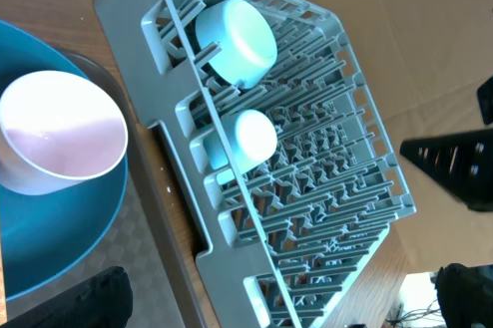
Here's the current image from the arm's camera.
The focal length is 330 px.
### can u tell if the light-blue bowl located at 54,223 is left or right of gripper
left

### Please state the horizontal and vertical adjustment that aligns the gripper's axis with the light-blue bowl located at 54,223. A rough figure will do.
7 in to the left, then 3 in down

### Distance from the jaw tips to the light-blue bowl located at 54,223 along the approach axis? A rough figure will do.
about 5 in

